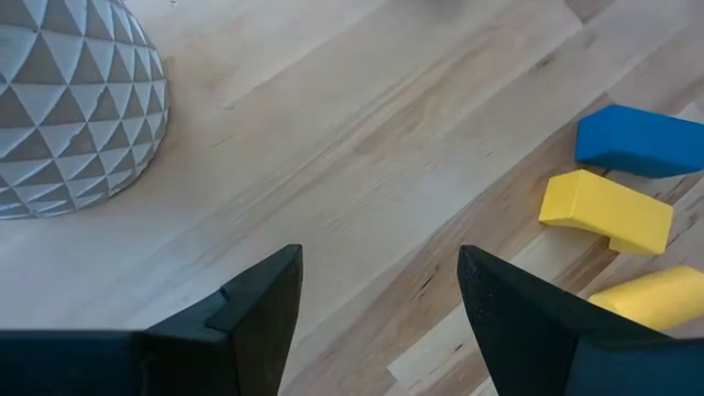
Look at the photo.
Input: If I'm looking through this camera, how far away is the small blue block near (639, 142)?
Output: Approx. 0.204m.
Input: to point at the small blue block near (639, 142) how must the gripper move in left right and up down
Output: Right 0.155m and up 0.018m.
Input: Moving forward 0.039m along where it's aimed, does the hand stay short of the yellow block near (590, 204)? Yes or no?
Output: Yes.
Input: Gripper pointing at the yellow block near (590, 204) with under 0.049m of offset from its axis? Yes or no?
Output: No.
